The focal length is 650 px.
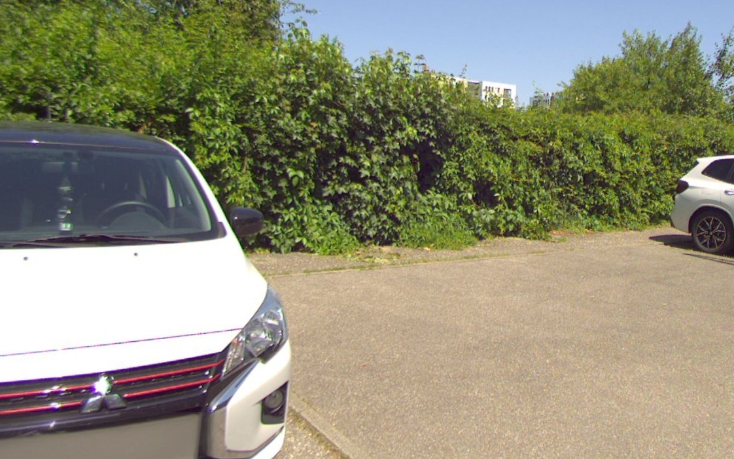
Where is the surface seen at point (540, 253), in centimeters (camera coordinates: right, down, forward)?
(247, 33, 901)

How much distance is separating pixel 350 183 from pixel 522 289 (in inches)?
118

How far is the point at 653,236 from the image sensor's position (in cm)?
1131

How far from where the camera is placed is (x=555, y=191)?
1140 cm

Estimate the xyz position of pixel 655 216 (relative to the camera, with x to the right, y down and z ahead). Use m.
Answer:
(6.18, -0.25, 13.24)

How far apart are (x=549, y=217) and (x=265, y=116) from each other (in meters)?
5.45

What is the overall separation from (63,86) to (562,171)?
8.05m

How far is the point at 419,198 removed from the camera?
32.5 feet

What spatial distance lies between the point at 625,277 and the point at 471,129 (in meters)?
3.63

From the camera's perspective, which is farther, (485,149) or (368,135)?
(485,149)

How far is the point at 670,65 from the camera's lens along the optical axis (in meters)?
17.4

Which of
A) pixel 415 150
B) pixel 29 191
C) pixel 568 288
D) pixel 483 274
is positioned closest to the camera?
pixel 29 191

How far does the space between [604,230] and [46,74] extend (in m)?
9.02

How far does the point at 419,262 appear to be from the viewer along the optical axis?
7922 millimetres

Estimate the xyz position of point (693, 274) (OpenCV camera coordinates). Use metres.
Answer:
(4.18, 0.57, 7.90)

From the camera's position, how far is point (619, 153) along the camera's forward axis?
469 inches

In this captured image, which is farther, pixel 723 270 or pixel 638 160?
pixel 638 160

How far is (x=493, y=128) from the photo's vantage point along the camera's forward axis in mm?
10386

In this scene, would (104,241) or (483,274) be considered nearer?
(104,241)

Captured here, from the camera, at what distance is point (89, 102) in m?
6.99

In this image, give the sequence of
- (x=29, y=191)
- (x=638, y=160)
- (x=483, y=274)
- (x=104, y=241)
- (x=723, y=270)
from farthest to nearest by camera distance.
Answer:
(x=638, y=160) → (x=723, y=270) → (x=483, y=274) → (x=29, y=191) → (x=104, y=241)

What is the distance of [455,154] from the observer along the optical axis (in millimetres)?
10267

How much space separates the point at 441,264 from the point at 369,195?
1.53 metres
